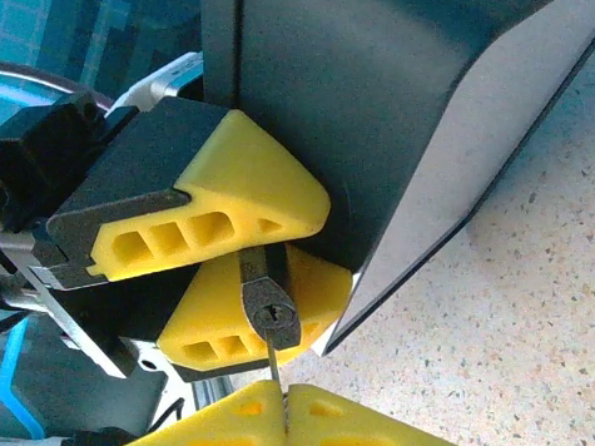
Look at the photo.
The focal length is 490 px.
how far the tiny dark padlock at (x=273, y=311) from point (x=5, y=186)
The distance is about 8.6 cm.
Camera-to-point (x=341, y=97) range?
Close to 11.6 cm.
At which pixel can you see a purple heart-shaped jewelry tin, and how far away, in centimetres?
This image doesn't seem to have a purple heart-shaped jewelry tin in it.
